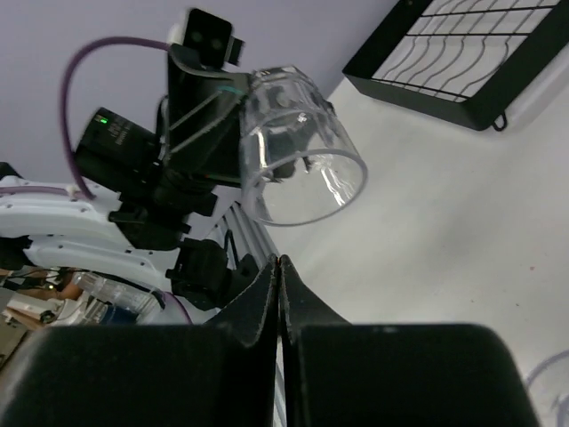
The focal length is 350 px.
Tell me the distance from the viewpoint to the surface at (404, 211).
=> In camera coordinates, the surface at (404, 211) has a depth of 43.3 cm.
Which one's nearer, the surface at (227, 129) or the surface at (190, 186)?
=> Between the surface at (227, 129) and the surface at (190, 186), the one that comes first in depth is the surface at (227, 129).
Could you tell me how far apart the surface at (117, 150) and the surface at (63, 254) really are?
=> Going straight from the surface at (117, 150) to the surface at (63, 254) covers 23.5 cm.
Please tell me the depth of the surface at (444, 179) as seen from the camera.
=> The picture puts the surface at (444, 179) at a depth of 41.2 cm.
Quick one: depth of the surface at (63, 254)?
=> From the viewpoint of this photo, the surface at (63, 254) is 44.5 cm away.
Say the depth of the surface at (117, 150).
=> The camera depth at the surface at (117, 150) is 29.2 cm.
